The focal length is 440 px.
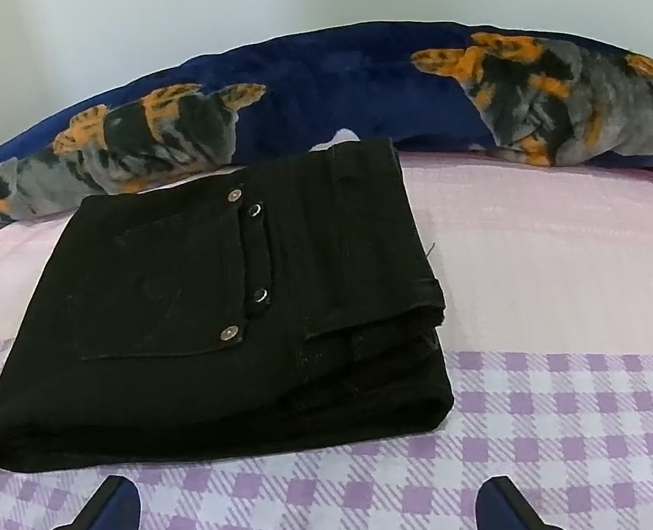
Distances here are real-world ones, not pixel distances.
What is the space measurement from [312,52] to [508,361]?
1.035 feet

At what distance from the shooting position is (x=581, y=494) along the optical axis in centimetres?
15.5

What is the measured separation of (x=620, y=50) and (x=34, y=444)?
1.937 feet

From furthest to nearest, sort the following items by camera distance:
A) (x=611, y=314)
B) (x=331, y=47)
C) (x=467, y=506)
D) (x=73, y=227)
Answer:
(x=331, y=47), (x=73, y=227), (x=611, y=314), (x=467, y=506)

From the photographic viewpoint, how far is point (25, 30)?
1.462 ft

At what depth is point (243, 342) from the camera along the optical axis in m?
0.202

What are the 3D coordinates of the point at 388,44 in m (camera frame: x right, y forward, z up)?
(0.058, 0.367, 0.207)

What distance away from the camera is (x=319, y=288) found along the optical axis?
0.685 feet

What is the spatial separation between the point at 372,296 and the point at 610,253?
0.218 meters

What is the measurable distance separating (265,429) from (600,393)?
176mm

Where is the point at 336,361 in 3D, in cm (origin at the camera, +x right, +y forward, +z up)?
(0.4, 17.6, -4.0)

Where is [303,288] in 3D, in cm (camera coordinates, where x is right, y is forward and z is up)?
(-1.1, 21.3, -1.1)

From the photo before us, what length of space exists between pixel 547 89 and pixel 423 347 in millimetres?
306

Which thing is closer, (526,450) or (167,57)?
(526,450)

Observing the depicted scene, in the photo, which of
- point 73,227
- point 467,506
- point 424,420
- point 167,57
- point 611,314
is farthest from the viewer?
point 167,57

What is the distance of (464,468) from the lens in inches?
6.92

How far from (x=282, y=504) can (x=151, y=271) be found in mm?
163

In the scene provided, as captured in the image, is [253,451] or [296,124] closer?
[253,451]

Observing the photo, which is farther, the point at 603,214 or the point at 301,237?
the point at 603,214

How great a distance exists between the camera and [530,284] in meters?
0.262

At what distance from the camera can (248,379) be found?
18.2 cm

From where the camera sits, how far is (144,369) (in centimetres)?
20.1

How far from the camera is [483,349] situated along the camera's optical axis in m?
0.226
